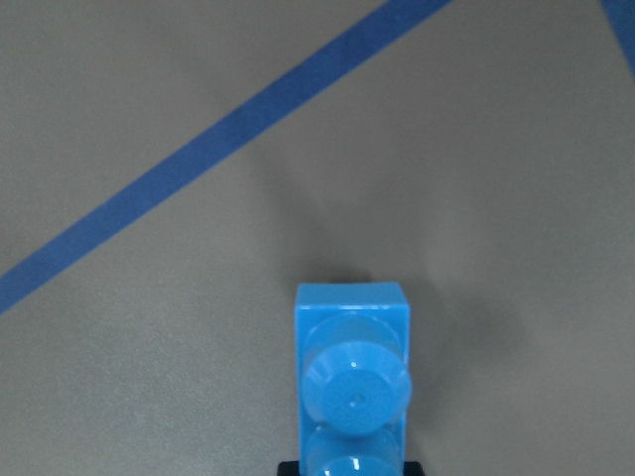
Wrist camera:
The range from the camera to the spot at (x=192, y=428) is 0.179 m.
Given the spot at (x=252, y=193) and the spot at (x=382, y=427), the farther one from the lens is the spot at (x=252, y=193).
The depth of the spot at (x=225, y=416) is 0.178 m.
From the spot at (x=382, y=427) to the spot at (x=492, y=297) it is 0.062 m.
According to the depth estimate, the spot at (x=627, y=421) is 0.172 m from the camera.
